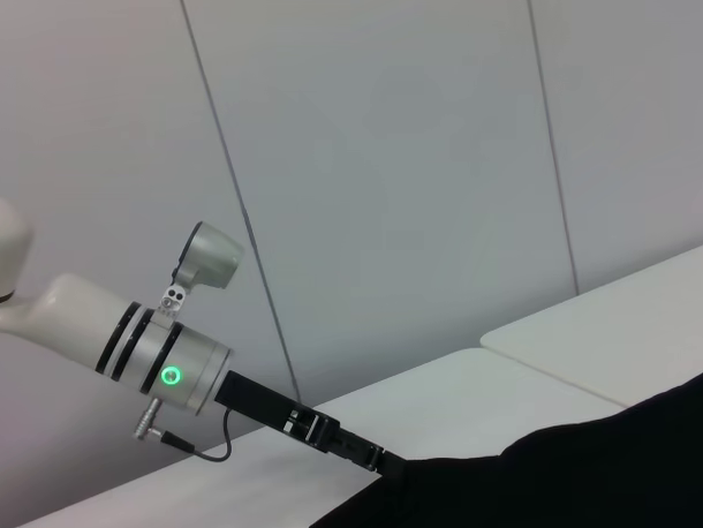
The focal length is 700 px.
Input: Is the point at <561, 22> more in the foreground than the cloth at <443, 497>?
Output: No.
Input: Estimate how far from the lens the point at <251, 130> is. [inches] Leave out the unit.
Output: 29.6
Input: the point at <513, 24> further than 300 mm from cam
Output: Yes.
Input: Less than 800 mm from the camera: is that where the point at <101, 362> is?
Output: Yes.
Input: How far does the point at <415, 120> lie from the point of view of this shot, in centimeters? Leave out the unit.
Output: 80.9
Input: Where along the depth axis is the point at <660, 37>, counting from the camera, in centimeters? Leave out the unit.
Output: 88.9
